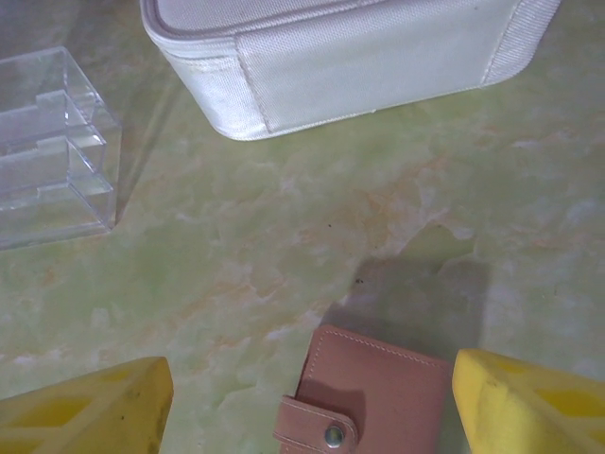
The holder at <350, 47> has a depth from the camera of 21 cm.
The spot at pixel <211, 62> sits 21 cm from the camera.
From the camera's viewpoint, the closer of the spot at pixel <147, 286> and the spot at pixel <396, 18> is the spot at pixel <396, 18>.
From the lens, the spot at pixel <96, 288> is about 26 cm away.
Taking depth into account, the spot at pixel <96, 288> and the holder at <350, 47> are 23 cm apart.
